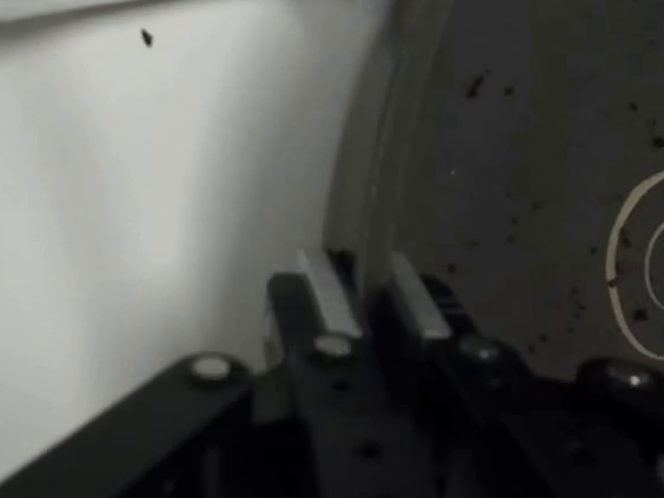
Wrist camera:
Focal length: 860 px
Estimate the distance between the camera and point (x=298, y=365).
around 12.7 cm

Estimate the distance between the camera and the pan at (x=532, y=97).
around 21.9 cm

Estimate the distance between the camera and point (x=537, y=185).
around 22.5 cm

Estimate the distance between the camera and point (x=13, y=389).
around 18.4 cm

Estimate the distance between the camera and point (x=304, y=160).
around 21.6 cm

